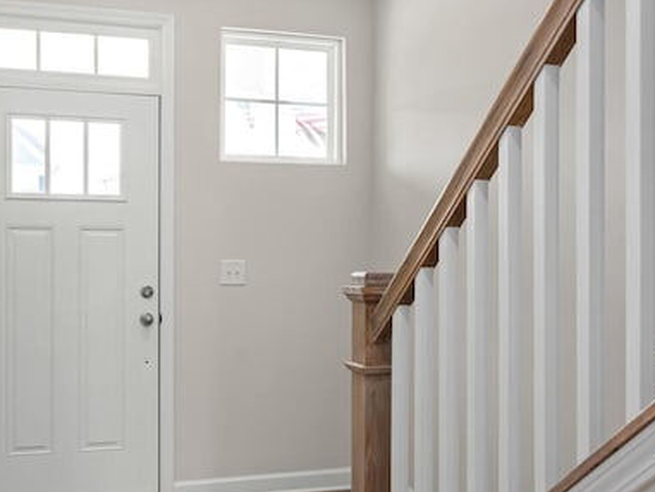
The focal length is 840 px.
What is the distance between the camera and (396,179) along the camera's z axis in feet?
13.6

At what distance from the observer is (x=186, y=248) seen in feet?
13.3

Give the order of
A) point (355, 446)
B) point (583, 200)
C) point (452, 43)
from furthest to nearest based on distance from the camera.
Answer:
point (452, 43)
point (355, 446)
point (583, 200)

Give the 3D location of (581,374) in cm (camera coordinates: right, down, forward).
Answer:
(43, 22, 144)

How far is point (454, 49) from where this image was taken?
3.71 m

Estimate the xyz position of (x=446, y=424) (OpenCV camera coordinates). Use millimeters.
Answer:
(262, 395, 1870)

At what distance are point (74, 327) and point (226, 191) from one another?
98cm

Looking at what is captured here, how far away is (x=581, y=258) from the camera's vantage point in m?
1.43

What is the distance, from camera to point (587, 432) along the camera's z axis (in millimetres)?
1423

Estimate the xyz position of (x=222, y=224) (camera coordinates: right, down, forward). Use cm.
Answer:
(-52, -11, 412)

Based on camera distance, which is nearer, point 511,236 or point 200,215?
point 511,236

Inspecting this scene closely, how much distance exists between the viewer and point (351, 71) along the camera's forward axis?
14.4ft

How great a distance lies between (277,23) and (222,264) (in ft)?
4.09

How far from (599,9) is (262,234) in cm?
289

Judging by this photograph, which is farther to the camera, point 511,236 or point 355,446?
point 355,446

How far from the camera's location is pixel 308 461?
14.0 feet

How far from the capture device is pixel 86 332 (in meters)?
3.84

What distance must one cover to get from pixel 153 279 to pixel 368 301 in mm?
2066

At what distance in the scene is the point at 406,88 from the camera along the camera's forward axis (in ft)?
13.4

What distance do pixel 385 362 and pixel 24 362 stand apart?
223 cm

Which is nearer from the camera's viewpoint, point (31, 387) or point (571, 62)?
point (571, 62)

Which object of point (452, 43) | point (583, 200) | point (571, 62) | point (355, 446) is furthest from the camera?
point (452, 43)

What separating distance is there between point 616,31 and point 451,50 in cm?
100
